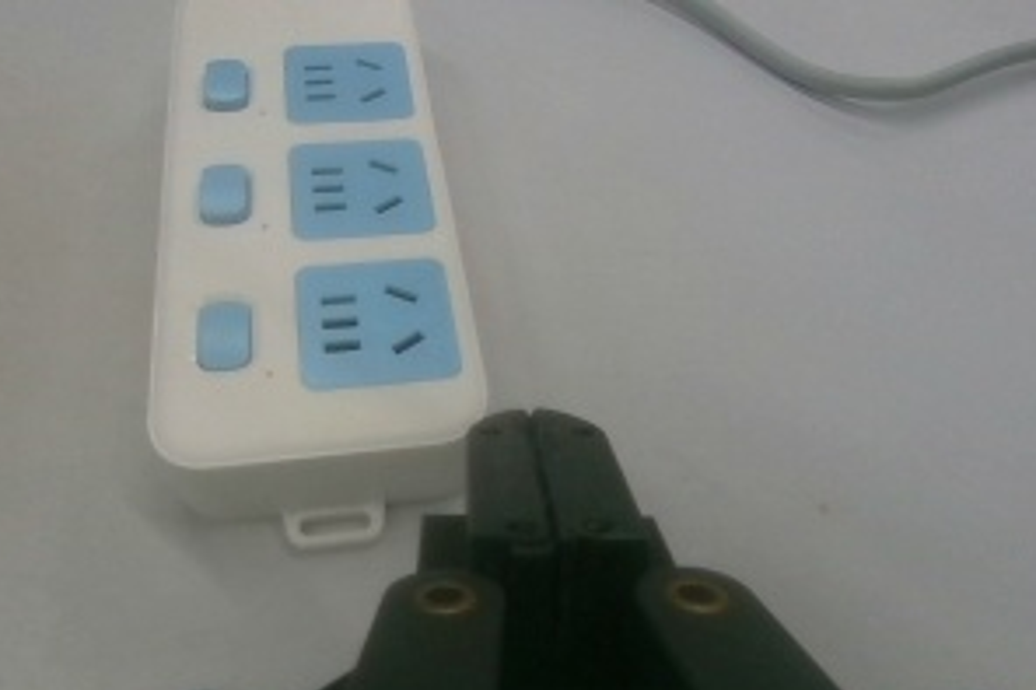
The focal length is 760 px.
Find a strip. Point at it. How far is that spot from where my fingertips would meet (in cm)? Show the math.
Where the fingertips would meet: pixel (520, 464), depth ≈ 11.2 cm
Strip: pixel (299, 264), depth ≈ 17.6 cm
Ahead = object depth - fingertip depth = 17.6 - 11.2 = 6.4 cm
Right of the fingertips ≈ -4.6 cm
Down from the fingertips ≈ -4.2 cm
Straight-line distance = sqrt(ahead^2 + right^2 + down^2) = sqrt(6.4^2 + (-4.6)^2 + (-4.2)^2) = 8.9 cm
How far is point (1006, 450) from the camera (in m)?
0.20
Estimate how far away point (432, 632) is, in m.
0.07
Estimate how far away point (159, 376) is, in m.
0.16
